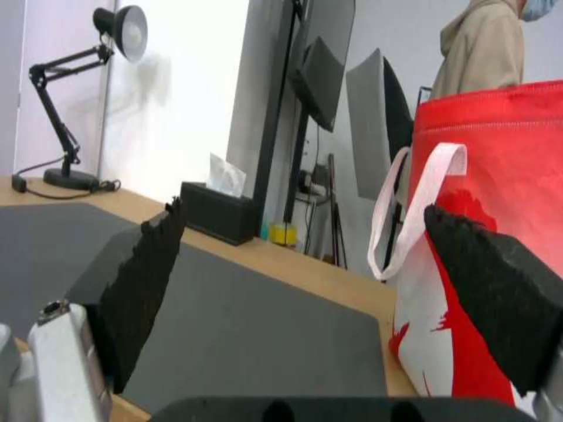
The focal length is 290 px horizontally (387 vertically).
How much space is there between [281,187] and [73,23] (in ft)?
3.40

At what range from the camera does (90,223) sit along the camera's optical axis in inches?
26.39

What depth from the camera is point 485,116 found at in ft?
0.83

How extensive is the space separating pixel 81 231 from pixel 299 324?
488 mm

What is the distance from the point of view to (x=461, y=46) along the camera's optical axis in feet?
3.54

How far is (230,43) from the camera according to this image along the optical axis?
979 mm

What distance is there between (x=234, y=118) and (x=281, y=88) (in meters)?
0.20

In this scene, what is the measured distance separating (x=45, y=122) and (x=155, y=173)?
58.6 cm

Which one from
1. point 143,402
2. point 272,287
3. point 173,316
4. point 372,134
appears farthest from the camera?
point 372,134

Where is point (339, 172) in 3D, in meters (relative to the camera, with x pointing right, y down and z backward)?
(0.657, -0.330, -3.218)

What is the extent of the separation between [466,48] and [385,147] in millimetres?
688

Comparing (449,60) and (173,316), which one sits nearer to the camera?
(173,316)

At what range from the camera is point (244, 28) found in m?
0.96

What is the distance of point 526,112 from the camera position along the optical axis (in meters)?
0.23

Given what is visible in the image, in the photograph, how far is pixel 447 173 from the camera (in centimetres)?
27.4

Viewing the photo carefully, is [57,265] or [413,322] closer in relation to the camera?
[413,322]

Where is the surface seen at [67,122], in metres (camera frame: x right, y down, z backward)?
(-0.904, -0.286, -1.219)

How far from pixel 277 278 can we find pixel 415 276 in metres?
0.38

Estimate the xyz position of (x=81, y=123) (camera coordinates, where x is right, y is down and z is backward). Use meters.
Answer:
(-0.840, -0.278, -1.209)

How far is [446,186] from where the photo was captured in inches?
10.85

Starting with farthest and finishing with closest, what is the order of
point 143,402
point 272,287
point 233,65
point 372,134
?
point 372,134, point 233,65, point 272,287, point 143,402

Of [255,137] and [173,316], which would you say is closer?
[173,316]

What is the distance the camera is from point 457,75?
107.7 centimetres
